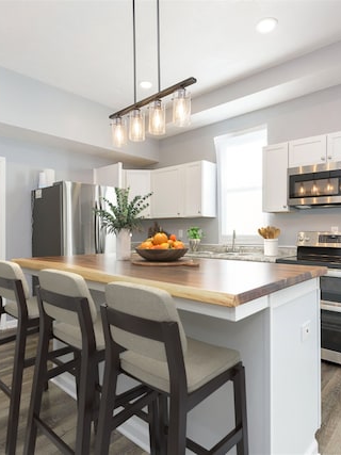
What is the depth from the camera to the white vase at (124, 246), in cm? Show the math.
Edges: (123, 229), (123, 260)
Physical size across the view ≈ 23.1 cm
Apparent size = 260 - 229 = 31 px
Focal length ≈ 310 px
Depth = focal length × physical size / apparent size = 310 × 23.1 / 31 = 231.0 cm
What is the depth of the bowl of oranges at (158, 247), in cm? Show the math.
Edges: (135, 249), (187, 249)
Physical size across the view ≈ 34.1 cm
Apparent size = 187 - 135 = 52 px
Depth = focal length × physical size / apparent size = 310 × 34.1 / 52 = 203.3 cm
